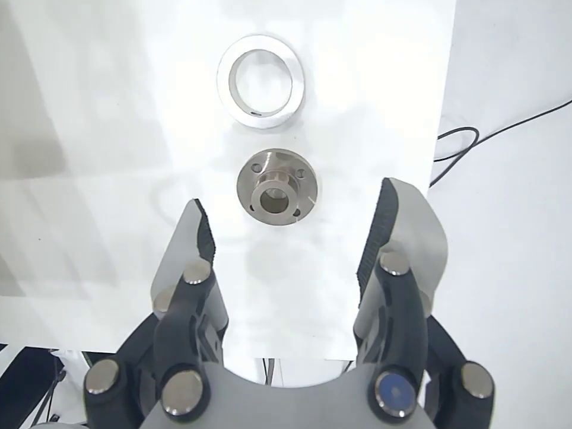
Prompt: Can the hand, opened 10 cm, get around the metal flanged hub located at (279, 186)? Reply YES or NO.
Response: YES

